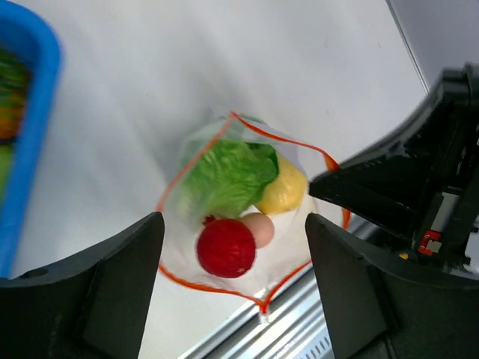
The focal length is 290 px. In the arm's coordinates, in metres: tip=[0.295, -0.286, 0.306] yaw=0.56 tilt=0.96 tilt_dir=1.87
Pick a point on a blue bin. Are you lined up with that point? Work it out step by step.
Blue bin: pixel (25, 35)
Going straight down, the gripper lands at: (168, 203)
Error right in the image: about -0.149 m
Error up in the image: about 0.161 m
Image right, in the arm's axes = (cos(yaw), sin(yaw)) = (cos(0.56), sin(0.56)) = (0.847, 0.531)
Image up, in the arm's axes = (-sin(yaw), cos(yaw)) = (-0.531, 0.847)
Move = error right * image right + error up * image up = -0.149 * (0.847, 0.531) + 0.161 * (-0.531, 0.847) = (-0.212, 0.057) m
Goal = tip + move = (0.295, -0.286) + (-0.212, 0.057) = (0.083, -0.229) m
Length of the move = sqrt((-0.212)^2 + 0.057^2) = 0.220 m
Lined up (within 0.02 m)? 0.220 >= 0.02, so no
